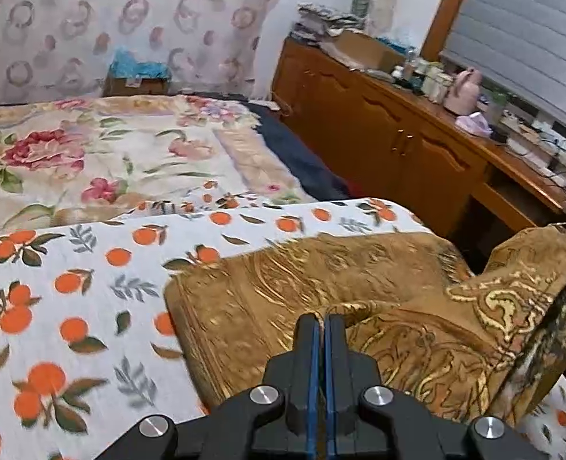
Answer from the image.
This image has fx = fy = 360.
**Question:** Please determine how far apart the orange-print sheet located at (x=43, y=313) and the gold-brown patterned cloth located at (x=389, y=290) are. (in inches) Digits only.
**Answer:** 10

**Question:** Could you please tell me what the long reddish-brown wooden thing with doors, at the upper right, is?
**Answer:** A wooden cabinet

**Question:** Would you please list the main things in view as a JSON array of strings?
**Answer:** ["brown patterned cloth", "white sheet with orange print", "floral fabric", "wooden cabinet", "patterned curtain", "window blinds", "black gripper", "assorted items on the cabinet"]

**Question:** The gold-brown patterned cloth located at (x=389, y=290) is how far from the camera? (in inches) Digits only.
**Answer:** 10

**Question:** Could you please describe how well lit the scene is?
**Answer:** The scene is lit brightly enough to see the objects and their patterns clearly.

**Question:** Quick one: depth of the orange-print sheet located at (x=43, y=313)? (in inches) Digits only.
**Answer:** 8

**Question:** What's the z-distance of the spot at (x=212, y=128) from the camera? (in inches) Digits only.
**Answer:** 43

